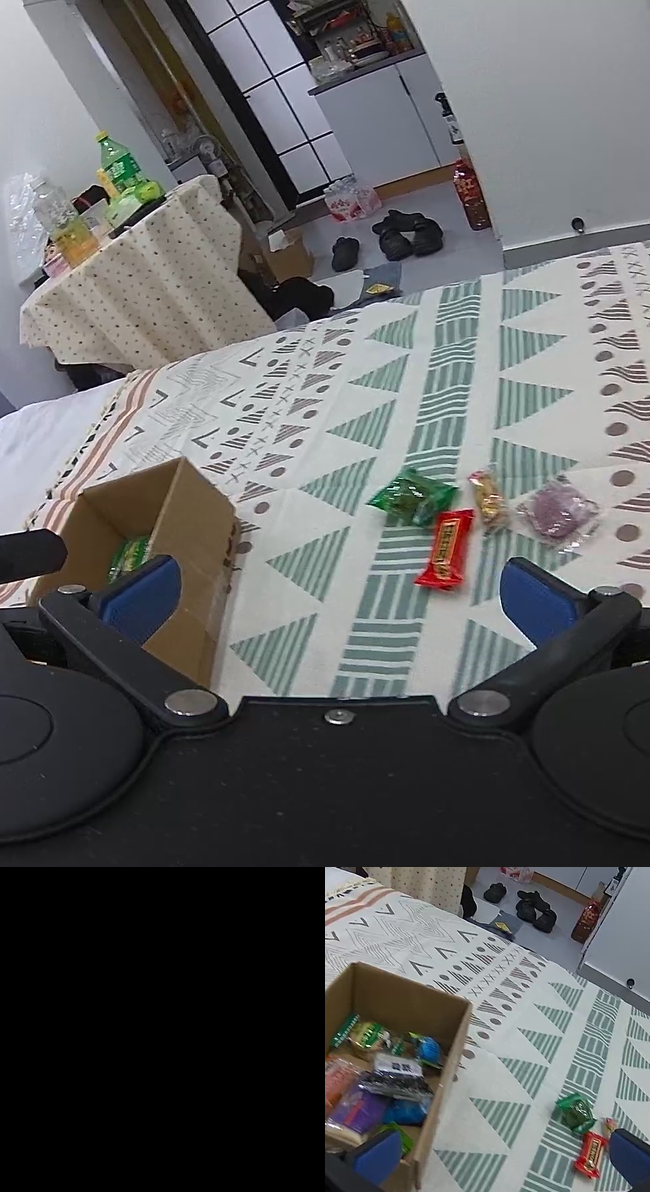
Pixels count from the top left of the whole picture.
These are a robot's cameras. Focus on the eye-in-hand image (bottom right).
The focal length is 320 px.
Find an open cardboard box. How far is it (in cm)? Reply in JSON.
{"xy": [441, 1010], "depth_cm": 35.5}
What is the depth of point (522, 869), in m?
2.27
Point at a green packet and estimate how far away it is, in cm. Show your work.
Position in the image: (576, 1110)
Edges: (564, 1120), (590, 1106)
Size in pixels = sqrt((590 - 564)^2 + (1120 - 1106)^2) = 30 px
Physical size: about 3.8 cm
Distance = focal length * physical size / size in pixels = 320 * 3.8 / 30 = 40.5 cm
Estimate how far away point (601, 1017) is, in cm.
60.0
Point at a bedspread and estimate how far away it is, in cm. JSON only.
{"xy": [531, 1035], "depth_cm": 50.3}
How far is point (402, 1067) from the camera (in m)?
0.30
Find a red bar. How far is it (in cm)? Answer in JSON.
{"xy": [592, 1154], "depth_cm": 36.5}
